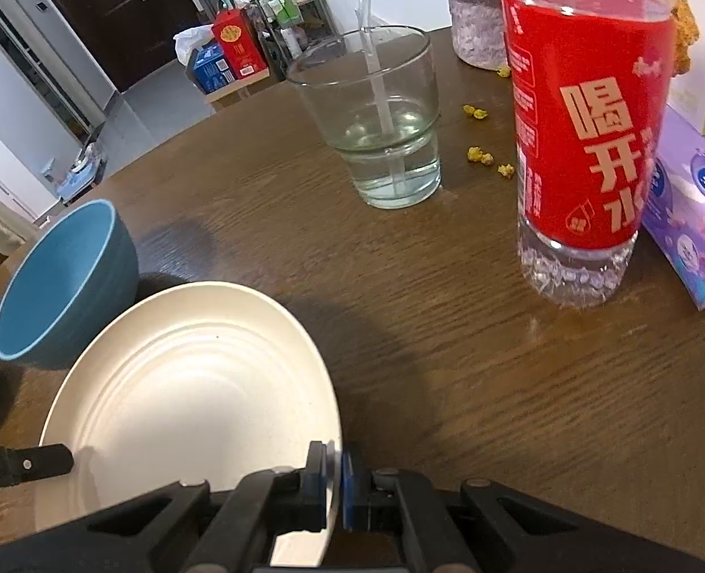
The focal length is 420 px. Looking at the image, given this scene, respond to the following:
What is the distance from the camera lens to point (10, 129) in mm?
2051

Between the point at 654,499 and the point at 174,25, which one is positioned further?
the point at 174,25

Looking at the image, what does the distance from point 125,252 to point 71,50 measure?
4727 millimetres

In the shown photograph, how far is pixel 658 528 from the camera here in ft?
0.424

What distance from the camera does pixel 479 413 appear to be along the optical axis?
0.191m

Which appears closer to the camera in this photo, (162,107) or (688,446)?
(688,446)

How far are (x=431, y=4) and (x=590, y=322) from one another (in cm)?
71.9

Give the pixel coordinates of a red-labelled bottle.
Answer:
(586, 136)

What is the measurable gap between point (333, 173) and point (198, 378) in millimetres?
205

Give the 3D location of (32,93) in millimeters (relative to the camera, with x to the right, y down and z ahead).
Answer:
(-2513, -1701, 2407)

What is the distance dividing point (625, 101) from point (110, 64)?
17.013 feet

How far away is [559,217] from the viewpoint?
0.162m

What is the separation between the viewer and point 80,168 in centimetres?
250.5

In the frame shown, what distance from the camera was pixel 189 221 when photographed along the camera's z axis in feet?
1.186

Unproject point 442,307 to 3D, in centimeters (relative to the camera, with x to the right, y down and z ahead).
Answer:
(5.1, 1.1, 23.3)

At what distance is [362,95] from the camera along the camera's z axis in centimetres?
21.0

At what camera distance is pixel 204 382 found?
197 millimetres

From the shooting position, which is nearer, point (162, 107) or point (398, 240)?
point (398, 240)
